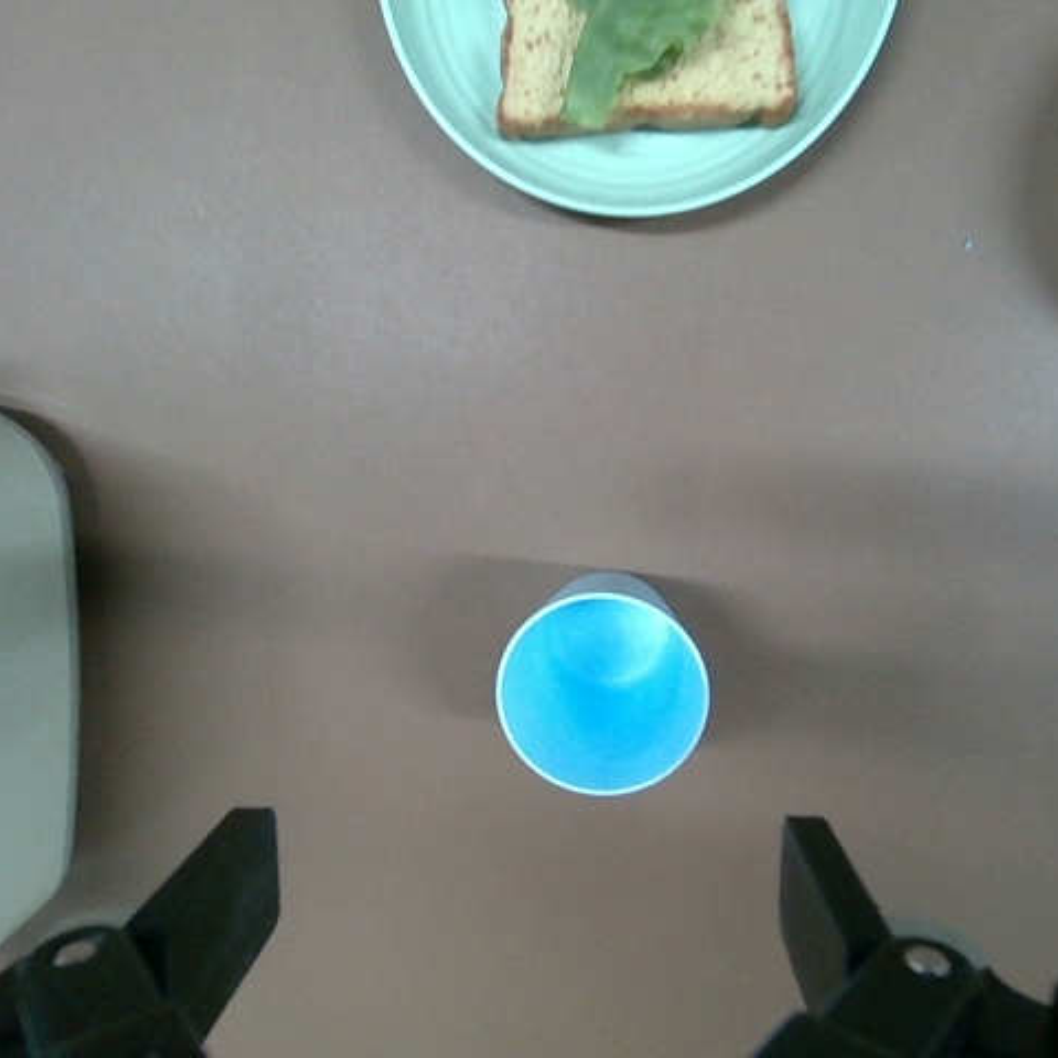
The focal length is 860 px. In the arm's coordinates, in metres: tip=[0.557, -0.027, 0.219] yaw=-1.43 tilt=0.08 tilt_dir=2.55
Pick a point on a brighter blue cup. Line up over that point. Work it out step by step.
Brighter blue cup: at (605, 682)
Going straight down, the gripper lands at: (587, 603)
Error right in the picture: about 0.007 m
Error up in the picture: about -0.037 m
Picture right, in the arm's axes = (cos(yaw), sin(yaw)) = (cos(-1.43), sin(-1.43)) = (0.140, -0.990)
Picture up, in the arm's axes = (-sin(yaw), cos(yaw)) = (0.990, 0.140)
Move = error right * picture right + error up * picture up = 0.007 * (0.140, -0.990) + (-0.037) * (0.990, 0.140) = (-0.036, -0.012) m
Goal = tip + move = (0.557, -0.027) + (-0.036, -0.012) = (0.521, -0.039) m
Length of the move = sqrt((-0.036)^2 + (-0.012)^2) = 0.038 m
Already lined up (within 0.02 m)? 0.038 >= 0.02, so no
